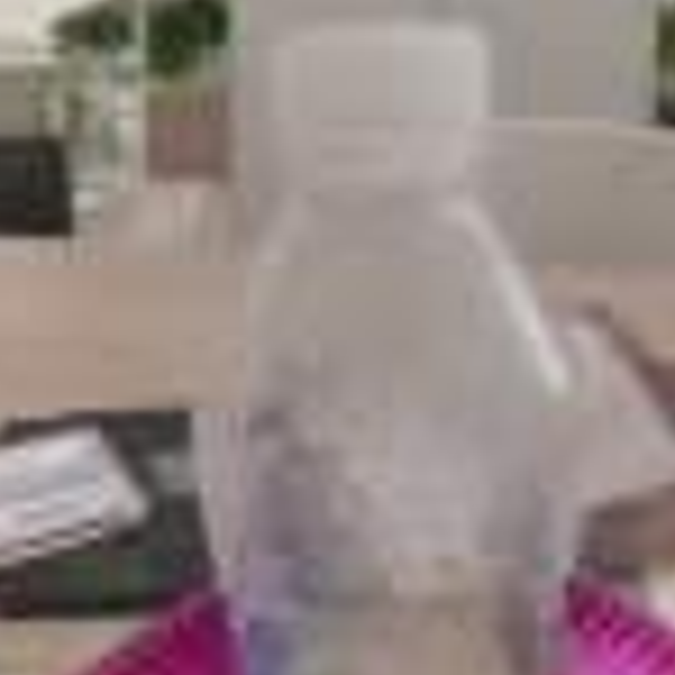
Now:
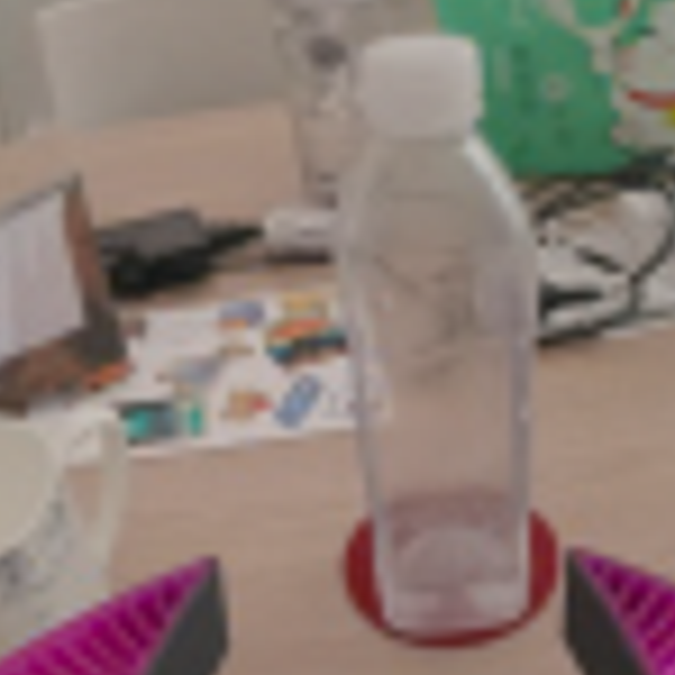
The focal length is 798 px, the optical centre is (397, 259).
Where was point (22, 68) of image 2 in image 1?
[263, 200]
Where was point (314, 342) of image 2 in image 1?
out of view
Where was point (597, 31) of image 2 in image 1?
out of view
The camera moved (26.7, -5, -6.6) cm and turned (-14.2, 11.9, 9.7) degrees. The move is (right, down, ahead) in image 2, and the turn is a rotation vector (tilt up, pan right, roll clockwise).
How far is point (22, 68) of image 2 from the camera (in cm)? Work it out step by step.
In image 1: (263, 200)
Lens distortion: too large to triangulate
Estimated depth ~ 271.4 cm
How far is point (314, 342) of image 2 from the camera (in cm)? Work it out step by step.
In image 1: out of view, so can't triangulate
Estimated depth ~ 47.0 cm
